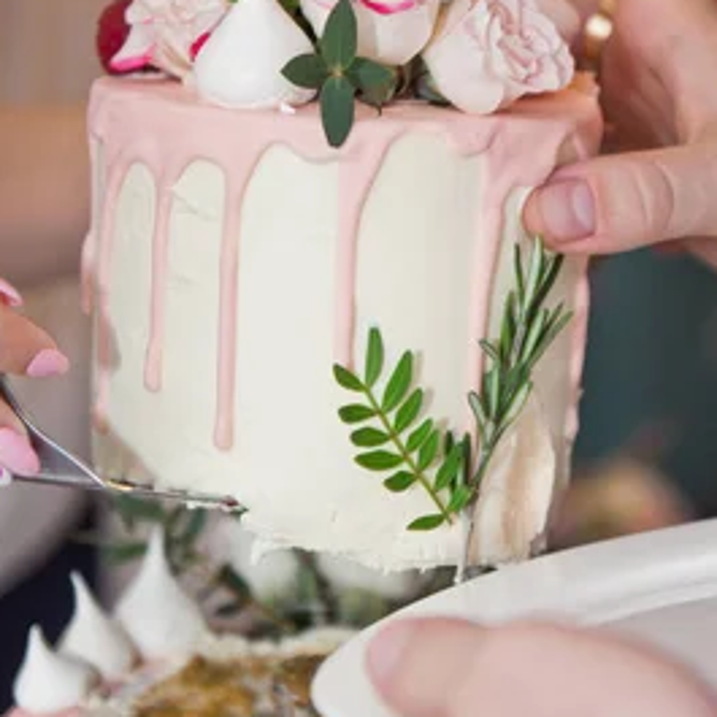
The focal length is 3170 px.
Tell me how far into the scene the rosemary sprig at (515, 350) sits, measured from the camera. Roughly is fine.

36 in

